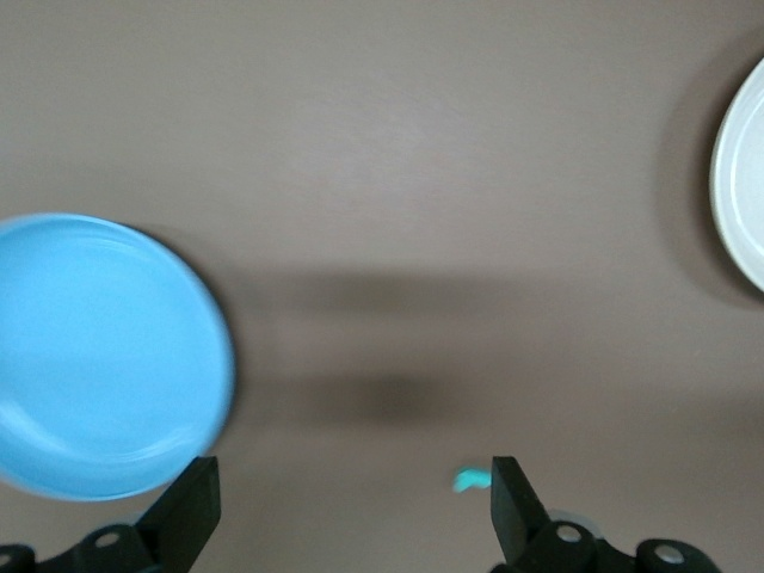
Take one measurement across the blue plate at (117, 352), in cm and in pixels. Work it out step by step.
True span ≈ 19.4 cm
Edge pixels: (116, 225), (116, 497)
Span in the image = 497 - 225 = 272 px
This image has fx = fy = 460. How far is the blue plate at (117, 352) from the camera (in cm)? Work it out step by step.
Distance from the camera = focal length * true span / span in the image = 460 * 19.4 / 272 = 32.8 cm
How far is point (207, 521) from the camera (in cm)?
14.0
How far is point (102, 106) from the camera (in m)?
0.304
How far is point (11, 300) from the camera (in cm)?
31.7
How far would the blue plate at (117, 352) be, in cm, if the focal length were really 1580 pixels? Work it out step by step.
Distance from the camera = focal length * true span / span in the image = 1580 * 19.4 / 272 = 112.7 cm
